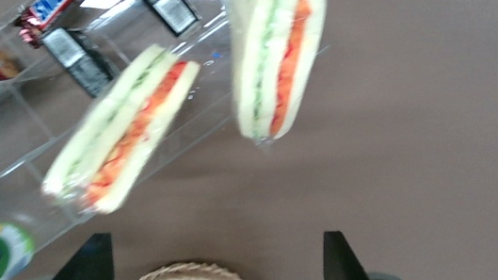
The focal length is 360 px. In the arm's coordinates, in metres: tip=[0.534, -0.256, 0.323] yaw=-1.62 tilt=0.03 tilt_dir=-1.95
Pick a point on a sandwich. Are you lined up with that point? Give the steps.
Sandwich: pixel (96, 169)
Where the gripper would land: (230, 116)
Gap right in the picture ≈ -0.086 m
Gap up in the picture ≈ 0.005 m (measured in the arm's xy plane; from this camera angle, the point appears below the landing spot)
Picture right, in the arm's axes = (cos(yaw), sin(yaw)) = (cos(-1.62), sin(-1.62)) = (-0.049, -0.999)
Picture up, in the arm's axes = (-sin(yaw), cos(yaw)) = (0.999, -0.049)
Move = gap right · picture right + gap up · picture up = -0.086 · (-0.049, -0.999) + 0.005 · (0.999, -0.049) = (0.009, 0.086) m
Goal = tip + move = (0.534, -0.256) + (0.009, 0.086) = (0.543, -0.170) m
Distance to move = √(0.009² + 0.086²) = 0.086 m
Lined up (within 0.02 m)? 0.086 ≥ 0.02, so no
